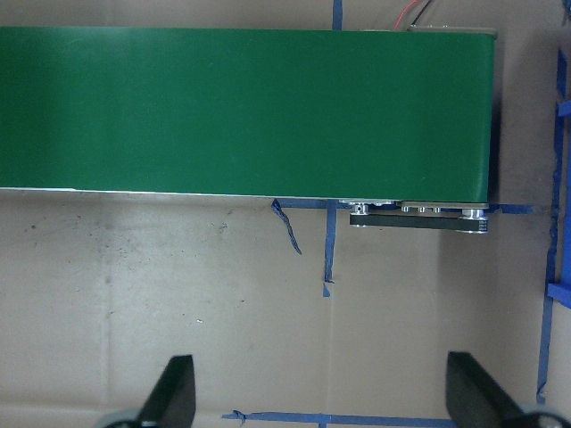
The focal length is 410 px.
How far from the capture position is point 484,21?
1.428 feet

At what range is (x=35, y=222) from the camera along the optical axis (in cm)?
46.2

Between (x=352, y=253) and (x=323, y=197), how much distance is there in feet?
0.339

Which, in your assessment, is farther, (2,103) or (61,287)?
(61,287)

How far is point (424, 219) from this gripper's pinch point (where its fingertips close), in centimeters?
25.6

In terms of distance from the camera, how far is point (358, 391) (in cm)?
46.4

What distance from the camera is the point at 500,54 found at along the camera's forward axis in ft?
1.433

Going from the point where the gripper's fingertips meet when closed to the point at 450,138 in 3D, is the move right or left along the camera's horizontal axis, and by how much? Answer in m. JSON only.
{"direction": "right", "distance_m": 0.135}

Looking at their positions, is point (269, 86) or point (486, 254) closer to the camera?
point (269, 86)

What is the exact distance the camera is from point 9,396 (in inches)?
18.75

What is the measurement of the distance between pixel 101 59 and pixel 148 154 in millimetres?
97

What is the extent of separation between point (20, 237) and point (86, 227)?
0.256 feet

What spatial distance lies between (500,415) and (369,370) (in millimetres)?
374

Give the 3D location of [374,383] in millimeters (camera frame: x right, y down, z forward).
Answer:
(97, 190, 463)

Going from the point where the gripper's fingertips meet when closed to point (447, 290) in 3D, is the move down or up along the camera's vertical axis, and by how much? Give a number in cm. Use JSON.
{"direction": "down", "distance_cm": 2.6}

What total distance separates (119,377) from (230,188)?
267 millimetres

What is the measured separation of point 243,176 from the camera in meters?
0.381

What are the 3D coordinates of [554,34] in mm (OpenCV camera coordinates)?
(281, -189, 433)

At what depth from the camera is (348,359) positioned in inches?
18.19

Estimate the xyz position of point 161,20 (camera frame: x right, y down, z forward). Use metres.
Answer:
(-0.136, -0.208, 0.446)

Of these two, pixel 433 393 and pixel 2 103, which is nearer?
pixel 2 103

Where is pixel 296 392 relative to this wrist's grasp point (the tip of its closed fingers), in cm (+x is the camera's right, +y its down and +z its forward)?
(-0.1, 14.3, 30.6)

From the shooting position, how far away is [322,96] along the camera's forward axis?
375 mm

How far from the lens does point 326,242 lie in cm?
45.5
